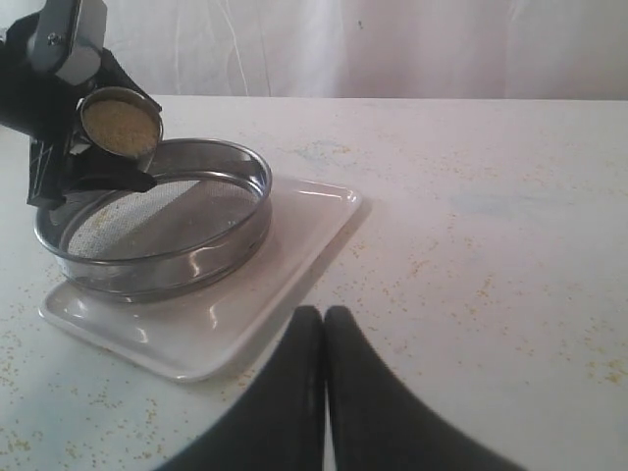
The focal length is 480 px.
### Compute the lateral displacement of the sieve from the center of the fingertips. (in millimetres)
left: 85

### Compute the lateral displacement of the small steel cup from the center of the fingertips. (in millimetres)
left: 140

### Compute the lateral displacement of the tray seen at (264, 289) from the center of the fingertips. (in millimetres)
left: 38

### Tell me whether the jaws would still fall short of the small steel cup once pushed 200 mm along their axis. Return a boolean.
True

